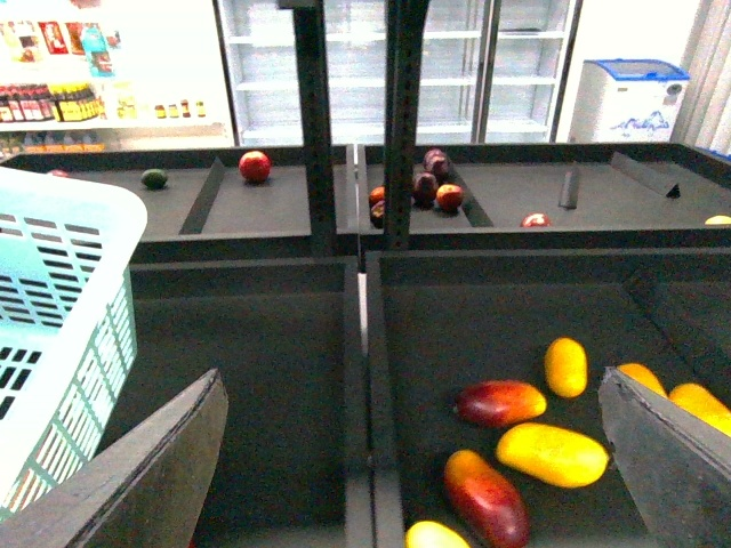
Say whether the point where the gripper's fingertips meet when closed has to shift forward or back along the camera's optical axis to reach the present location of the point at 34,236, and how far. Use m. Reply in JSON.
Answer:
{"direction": "forward", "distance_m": 0.283}

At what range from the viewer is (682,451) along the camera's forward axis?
75 millimetres

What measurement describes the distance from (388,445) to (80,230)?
1.392 feet

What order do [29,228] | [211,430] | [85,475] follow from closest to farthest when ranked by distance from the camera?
[85,475] < [211,430] < [29,228]

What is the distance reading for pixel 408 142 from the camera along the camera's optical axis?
0.800 metres

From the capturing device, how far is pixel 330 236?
85.8 centimetres

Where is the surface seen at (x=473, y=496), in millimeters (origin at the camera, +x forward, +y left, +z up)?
(479, -113, -229)

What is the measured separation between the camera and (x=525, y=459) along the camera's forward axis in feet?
1.745

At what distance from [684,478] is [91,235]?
1.353 feet

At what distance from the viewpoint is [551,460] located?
51.9cm

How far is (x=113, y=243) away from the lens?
1.083 feet

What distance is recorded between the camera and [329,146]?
2.558 ft

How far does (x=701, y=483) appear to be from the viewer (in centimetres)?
7.2

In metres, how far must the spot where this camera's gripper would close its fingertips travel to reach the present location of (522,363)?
0.693

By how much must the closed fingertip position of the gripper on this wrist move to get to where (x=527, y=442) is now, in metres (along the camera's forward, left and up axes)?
(0.440, -0.183, -0.172)

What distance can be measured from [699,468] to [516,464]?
0.520 metres

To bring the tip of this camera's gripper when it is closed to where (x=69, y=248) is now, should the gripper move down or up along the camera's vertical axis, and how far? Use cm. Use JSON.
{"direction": "up", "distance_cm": 4.9}

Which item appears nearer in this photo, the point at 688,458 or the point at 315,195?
the point at 688,458

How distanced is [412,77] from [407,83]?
0.045ft

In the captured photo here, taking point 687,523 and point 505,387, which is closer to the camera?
point 687,523

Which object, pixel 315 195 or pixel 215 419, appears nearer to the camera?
pixel 215 419

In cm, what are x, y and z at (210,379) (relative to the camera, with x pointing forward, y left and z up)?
(9.6, 3.3, -2.1)

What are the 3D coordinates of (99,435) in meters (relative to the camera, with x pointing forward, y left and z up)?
(0.374, 0.222, -0.130)

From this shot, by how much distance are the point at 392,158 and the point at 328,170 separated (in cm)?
11.8

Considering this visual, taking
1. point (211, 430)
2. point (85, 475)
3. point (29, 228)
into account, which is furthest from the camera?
point (29, 228)

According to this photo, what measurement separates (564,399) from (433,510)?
282 millimetres

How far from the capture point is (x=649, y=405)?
84mm
